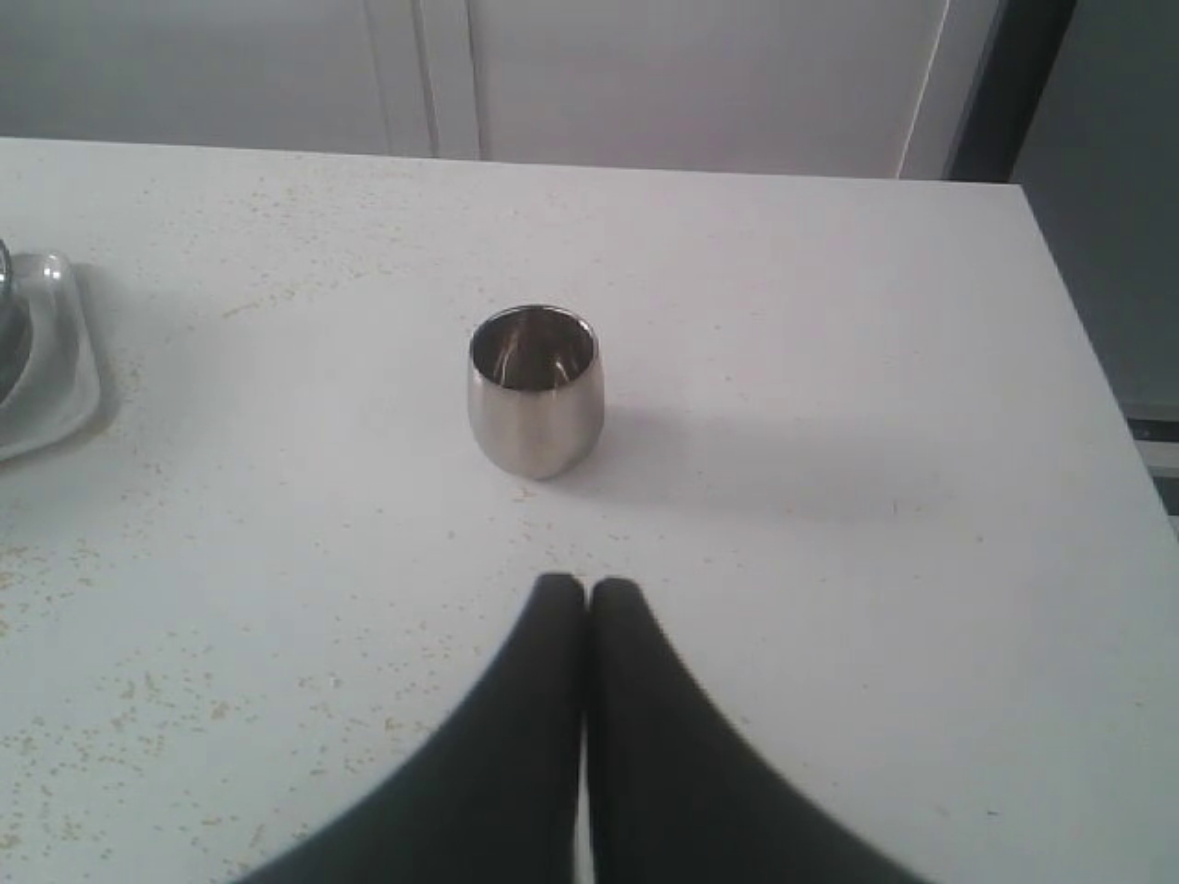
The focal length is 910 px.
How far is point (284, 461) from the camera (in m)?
0.516
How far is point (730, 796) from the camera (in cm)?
7.0
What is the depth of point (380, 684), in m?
0.422
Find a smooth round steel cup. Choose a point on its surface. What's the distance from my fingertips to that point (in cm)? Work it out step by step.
Where the fingertips would meet: pixel (583, 647), depth ~ 12.0 cm
Smooth round steel cup: pixel (535, 376), depth ~ 51.1 cm
Forward = object depth - fingertip depth = 51.1 - 12.0 = 39.1 cm
Right of the fingertips ~ -2.9 cm
Down from the fingertips ~ -4.9 cm
Distance = sqrt(forward**2 + right**2 + down**2) = sqrt(39.1**2 + (-2.9)**2 + (-4.9)**2) = 39.5 cm
